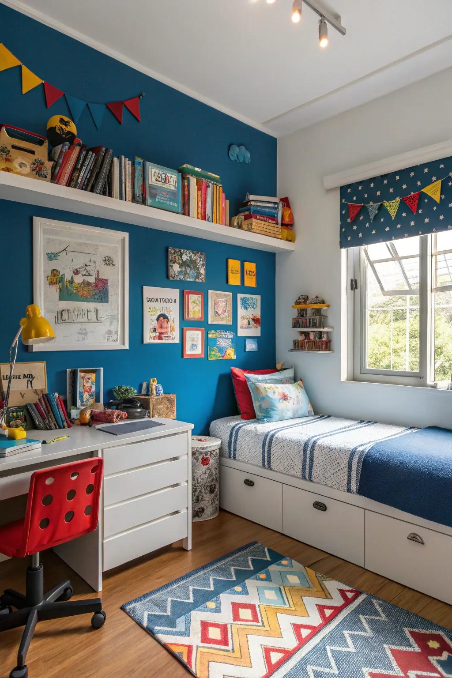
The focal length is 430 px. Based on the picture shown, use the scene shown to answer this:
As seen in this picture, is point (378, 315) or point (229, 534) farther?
point (378, 315)

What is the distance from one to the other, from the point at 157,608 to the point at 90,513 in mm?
551

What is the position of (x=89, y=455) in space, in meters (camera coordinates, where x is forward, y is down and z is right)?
(2.10, 0.57, -0.67)

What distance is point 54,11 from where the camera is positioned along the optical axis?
2365mm

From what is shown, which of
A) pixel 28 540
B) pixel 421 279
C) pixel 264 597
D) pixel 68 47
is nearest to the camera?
pixel 28 540

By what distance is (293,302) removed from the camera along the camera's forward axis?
3754 millimetres

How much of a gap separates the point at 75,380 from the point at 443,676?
2.19 meters

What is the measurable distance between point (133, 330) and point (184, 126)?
155cm

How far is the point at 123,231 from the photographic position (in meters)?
2.79

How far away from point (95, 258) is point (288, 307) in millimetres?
1777

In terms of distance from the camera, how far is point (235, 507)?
302cm

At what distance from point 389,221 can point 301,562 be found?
2.29m

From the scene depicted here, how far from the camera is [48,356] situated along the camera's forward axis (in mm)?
2477

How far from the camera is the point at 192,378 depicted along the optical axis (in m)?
3.21

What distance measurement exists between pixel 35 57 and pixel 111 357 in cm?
175

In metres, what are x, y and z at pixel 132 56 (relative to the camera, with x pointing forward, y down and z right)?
(2.75, -1.81, -0.60)

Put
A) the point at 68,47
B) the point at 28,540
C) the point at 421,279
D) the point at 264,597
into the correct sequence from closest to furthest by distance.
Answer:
the point at 28,540
the point at 264,597
the point at 68,47
the point at 421,279

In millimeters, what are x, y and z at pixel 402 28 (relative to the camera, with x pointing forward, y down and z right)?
(2441, -1761, 1001)

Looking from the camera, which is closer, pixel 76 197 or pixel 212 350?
pixel 76 197

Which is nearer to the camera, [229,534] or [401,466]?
[401,466]

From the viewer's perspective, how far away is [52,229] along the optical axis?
2.47 meters

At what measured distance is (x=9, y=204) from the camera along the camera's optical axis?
2311 mm

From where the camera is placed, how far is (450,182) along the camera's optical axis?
2736 mm
